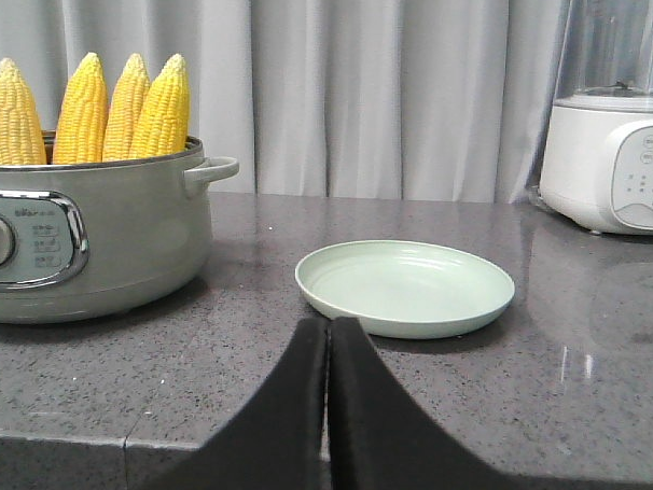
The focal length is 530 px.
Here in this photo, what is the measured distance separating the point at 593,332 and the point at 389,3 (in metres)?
0.577

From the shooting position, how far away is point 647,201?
670 mm

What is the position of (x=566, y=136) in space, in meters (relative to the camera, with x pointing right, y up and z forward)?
(0.331, 0.151, 0.735)

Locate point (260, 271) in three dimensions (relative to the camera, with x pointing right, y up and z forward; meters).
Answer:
(-0.070, -0.029, 0.570)

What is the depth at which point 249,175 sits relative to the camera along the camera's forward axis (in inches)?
35.99

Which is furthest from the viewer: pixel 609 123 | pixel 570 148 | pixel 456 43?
pixel 456 43

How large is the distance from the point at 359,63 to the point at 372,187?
0.207 m

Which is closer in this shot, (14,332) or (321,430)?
(321,430)

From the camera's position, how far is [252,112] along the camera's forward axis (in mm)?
879

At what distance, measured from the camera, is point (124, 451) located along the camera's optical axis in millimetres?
318

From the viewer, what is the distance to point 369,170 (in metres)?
0.904

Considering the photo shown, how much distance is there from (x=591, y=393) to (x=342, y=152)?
24.18 inches

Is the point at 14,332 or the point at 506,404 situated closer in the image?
the point at 506,404

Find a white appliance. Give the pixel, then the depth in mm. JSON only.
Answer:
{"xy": [615, 144], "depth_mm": 656}

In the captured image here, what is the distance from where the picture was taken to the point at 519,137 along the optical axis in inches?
34.24

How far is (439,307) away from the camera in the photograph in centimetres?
47.5

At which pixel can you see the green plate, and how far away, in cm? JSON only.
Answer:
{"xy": [404, 285], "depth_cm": 52.2}

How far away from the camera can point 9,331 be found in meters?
0.438

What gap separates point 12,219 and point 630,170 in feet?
2.175
